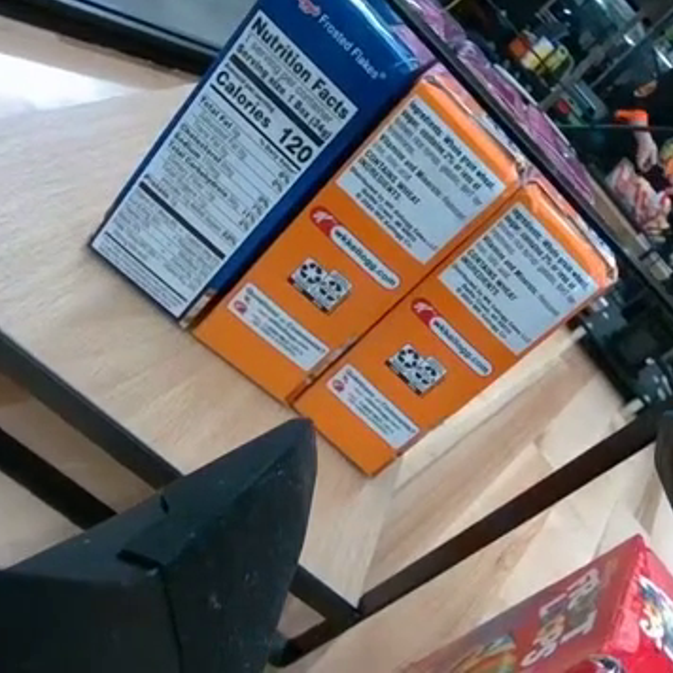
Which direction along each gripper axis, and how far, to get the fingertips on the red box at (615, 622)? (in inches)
The TCP reaches the red box at (615, 622) after a tool-frame translation of 1.5 in right, 2.8 in down and 1.1 in forward.
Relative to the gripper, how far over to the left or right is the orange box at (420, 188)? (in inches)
The off-center distance of the orange box at (420, 188) from the gripper centerline is 0.5 in left.
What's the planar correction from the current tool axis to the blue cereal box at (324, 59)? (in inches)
The sideways and vertical offset from the gripper's axis to the blue cereal box at (324, 59) is 1.5 in left and 2.7 in up.
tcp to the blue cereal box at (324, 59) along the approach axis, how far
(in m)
Counting only the direction the gripper points, the blue cereal box at (324, 59) is ahead of the jaw tips by 0.076 m.
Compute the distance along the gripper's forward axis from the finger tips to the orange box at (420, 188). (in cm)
The orange box at (420, 188) lies ahead of the gripper tips, along the gripper axis, by 8.0 cm.
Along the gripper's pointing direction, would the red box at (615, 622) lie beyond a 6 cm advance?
no
